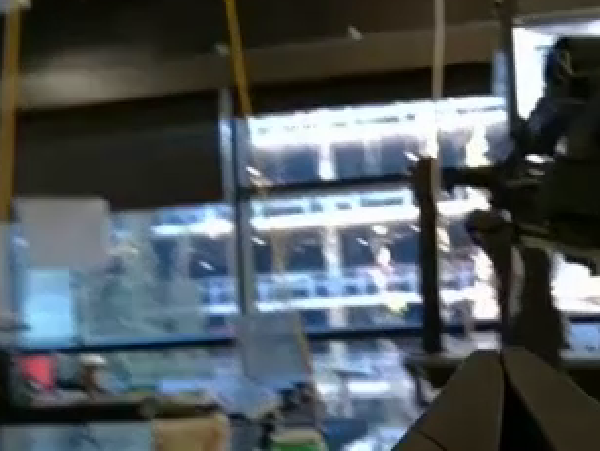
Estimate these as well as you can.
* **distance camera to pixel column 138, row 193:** 3.7 m
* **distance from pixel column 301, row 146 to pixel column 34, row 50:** 1.6 m
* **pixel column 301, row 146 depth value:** 3.6 m
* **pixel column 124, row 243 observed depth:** 3.7 m
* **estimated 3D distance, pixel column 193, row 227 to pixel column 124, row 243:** 0.4 m
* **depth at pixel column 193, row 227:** 3.6 m
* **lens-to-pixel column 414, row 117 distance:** 3.4 m
